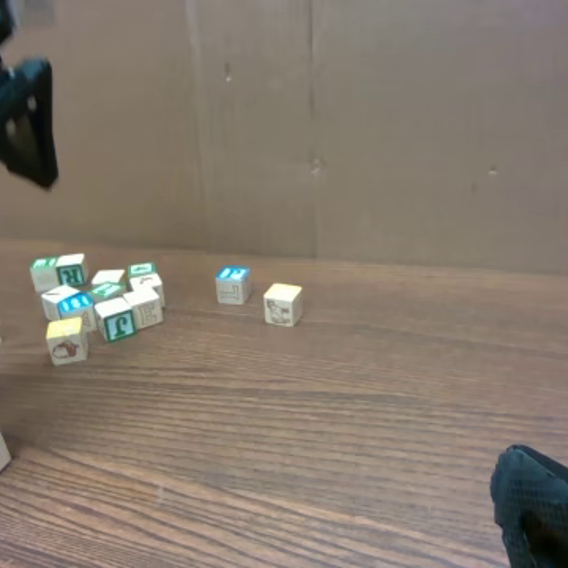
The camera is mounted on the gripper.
What gripper opening do I need for the spoon-marked cube located at 67,332, in cm? Roughly is fine. Say it as you would aloud.
=> three centimetres
distance from camera to the small cube located at 283,297, in cm? Roughly is fine. Say it as you would aloud.
=> forty-nine centimetres
Could you estimate how far the spoon-marked cube located at 67,332 is from the camera, in cm? Roughly is fine. Say it as you would aloud.
=> forty-six centimetres
